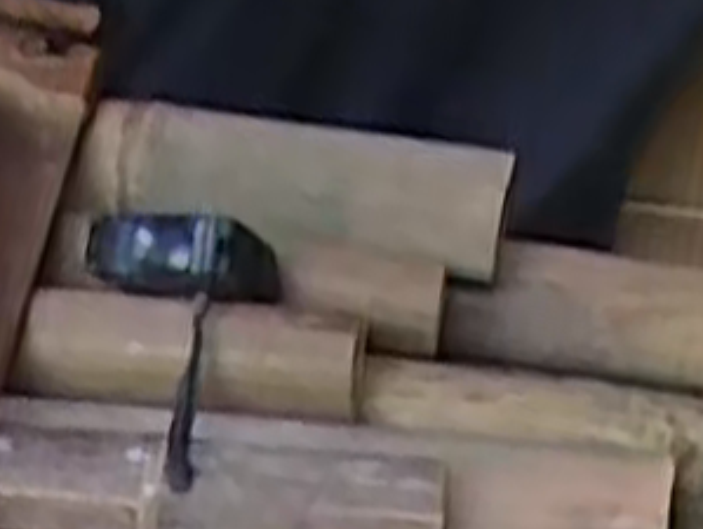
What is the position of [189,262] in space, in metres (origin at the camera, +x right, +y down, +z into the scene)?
(-0.082, -0.001, 0.869)

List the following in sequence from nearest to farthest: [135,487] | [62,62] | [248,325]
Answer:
[135,487], [248,325], [62,62]

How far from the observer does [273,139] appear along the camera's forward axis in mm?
1011

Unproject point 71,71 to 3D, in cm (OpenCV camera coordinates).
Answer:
(-16.2, -11.1, 100.0)

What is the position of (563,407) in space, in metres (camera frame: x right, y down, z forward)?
(0.114, 0.077, 0.915)

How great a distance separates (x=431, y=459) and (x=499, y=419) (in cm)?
8.8

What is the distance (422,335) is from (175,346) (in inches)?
6.01

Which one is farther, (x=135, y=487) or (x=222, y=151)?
(x=222, y=151)

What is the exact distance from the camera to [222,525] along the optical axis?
78.4 cm

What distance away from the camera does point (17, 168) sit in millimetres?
959

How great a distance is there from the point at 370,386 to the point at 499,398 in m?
0.07

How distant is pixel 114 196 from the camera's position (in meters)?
1.02

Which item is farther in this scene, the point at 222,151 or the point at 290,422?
the point at 222,151

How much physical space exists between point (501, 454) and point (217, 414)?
0.15 meters

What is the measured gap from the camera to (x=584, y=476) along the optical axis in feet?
2.77

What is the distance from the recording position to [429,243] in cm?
103.3

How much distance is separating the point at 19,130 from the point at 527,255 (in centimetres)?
32.3

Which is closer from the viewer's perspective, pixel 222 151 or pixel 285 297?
pixel 285 297

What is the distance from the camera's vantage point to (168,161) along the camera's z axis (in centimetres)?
101.8

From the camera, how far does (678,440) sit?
91.9cm

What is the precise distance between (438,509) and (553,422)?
12.9 centimetres

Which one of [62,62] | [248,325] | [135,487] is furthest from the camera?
[62,62]

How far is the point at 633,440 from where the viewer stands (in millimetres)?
913
